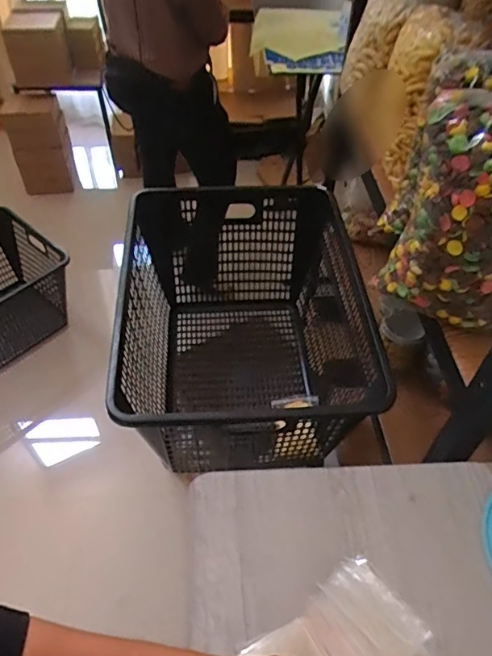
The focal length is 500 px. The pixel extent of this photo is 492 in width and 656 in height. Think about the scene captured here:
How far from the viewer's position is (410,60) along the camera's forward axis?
2.649ft

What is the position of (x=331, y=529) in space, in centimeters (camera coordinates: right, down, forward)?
(10.9, 25.5, 63.9)

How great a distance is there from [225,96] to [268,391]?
209.2 cm

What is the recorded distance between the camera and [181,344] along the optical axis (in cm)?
120.4

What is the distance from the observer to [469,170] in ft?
1.86

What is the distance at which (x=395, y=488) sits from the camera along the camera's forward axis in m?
0.68

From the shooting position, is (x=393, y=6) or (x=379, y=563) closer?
(x=379, y=563)

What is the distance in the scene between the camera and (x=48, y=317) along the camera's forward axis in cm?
181.3

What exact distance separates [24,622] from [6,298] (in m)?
1.43

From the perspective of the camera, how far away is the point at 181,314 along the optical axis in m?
1.25

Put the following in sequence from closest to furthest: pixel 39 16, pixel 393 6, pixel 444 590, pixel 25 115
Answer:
pixel 444 590
pixel 393 6
pixel 39 16
pixel 25 115

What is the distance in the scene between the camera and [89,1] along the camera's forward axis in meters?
2.18

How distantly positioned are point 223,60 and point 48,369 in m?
1.67

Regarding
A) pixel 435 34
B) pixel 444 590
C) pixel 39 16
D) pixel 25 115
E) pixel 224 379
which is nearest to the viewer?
pixel 444 590

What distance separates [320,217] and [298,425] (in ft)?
1.73

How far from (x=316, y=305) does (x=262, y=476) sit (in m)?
0.98

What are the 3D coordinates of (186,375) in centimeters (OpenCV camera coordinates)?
(-13.6, 11.0, 115.7)

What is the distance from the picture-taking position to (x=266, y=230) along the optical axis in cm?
114.4

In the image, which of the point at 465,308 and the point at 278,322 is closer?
the point at 465,308

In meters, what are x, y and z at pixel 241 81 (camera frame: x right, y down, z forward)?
(-0.023, -1.287, 2.632)

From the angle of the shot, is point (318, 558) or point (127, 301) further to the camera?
point (127, 301)

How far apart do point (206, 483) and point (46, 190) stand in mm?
2323

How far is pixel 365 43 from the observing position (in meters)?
0.98
